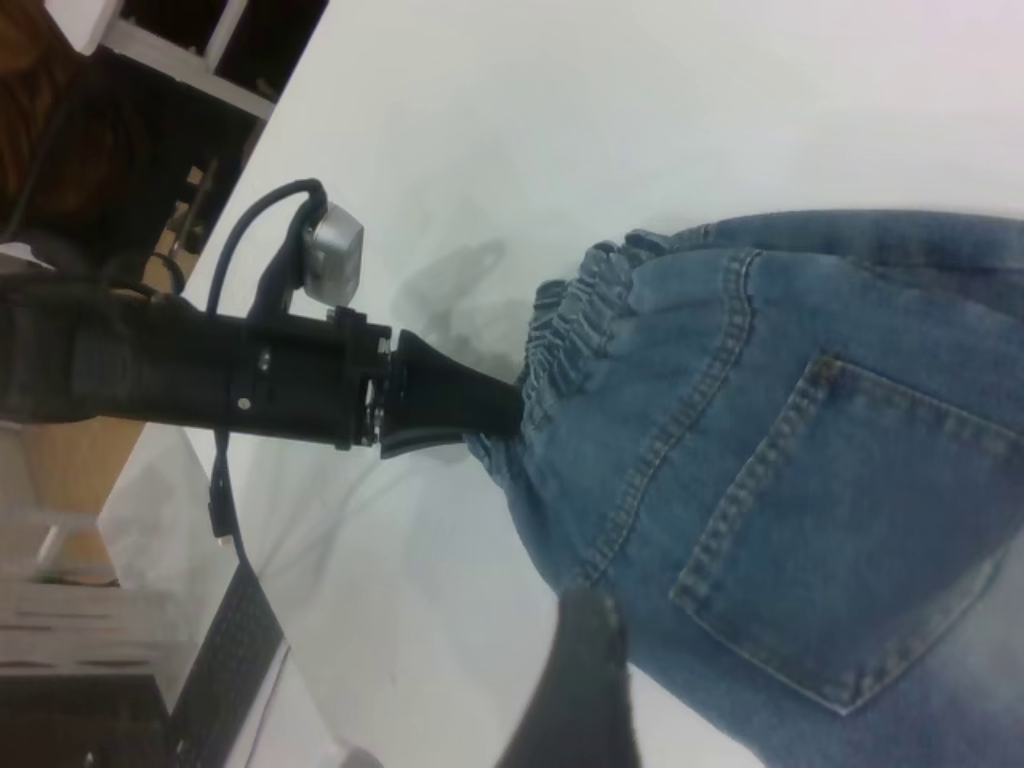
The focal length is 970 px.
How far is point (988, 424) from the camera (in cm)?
33.1
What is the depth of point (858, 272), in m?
0.376
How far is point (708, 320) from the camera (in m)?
0.416
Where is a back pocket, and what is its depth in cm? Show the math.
Position in the image: (869, 516)
Edges: (772, 672), (940, 403)
Apparent size = sqrt((940 - 772)**2 + (672 - 403)**2) = 317 px
Actual size ~ 11.5 cm
Distance = focal length * actual size / apparent size = 970 * 11.5 / 317 = 35.2 cm
